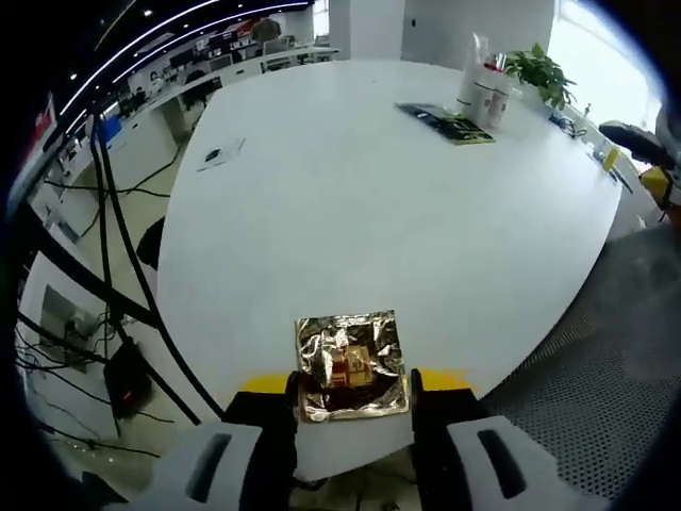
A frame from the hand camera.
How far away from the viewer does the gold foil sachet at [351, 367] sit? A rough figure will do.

roughly 12 cm

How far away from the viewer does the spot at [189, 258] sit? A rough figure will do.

roughly 15 cm

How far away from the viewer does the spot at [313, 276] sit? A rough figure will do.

roughly 15 cm

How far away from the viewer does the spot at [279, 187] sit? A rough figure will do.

roughly 19 cm

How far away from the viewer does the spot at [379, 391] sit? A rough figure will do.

roughly 11 cm

